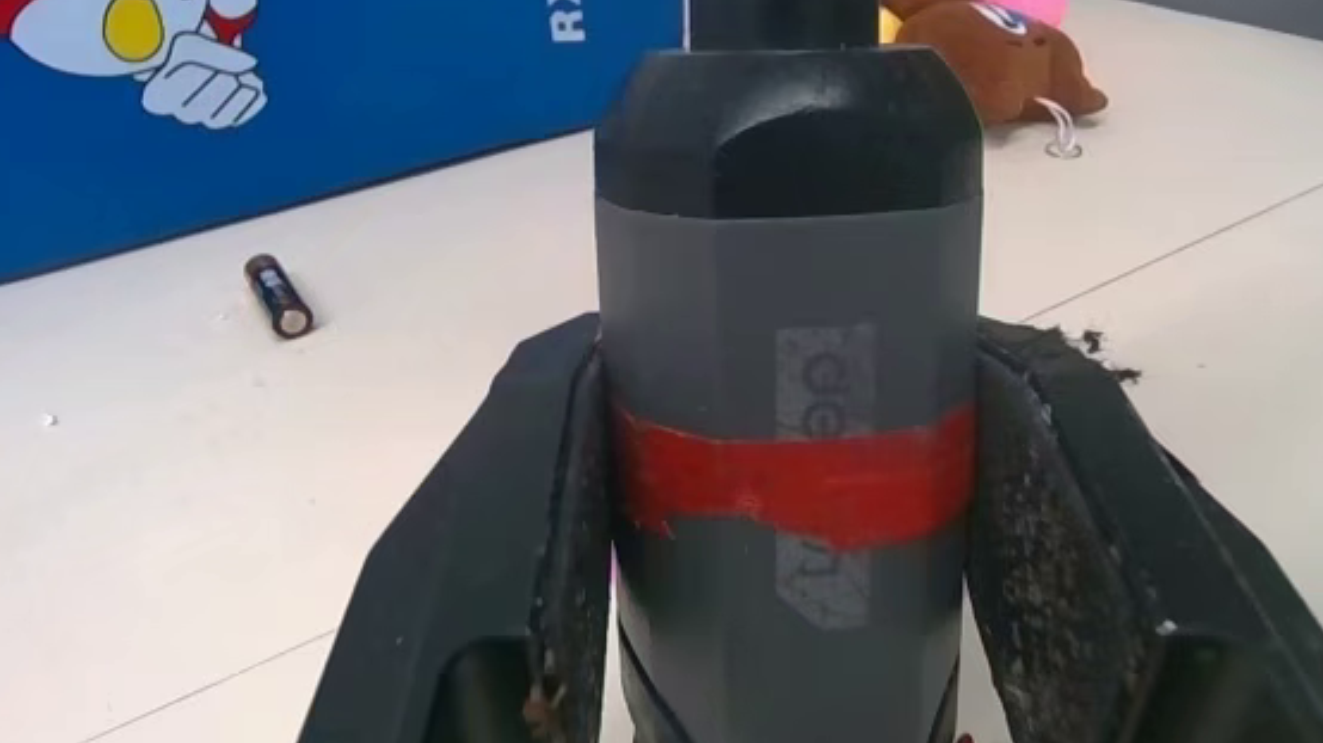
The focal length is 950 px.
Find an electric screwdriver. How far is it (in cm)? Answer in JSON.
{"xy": [789, 170], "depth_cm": 7.2}
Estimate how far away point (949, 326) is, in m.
0.077
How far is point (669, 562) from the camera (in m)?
0.081
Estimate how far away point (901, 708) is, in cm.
8.2
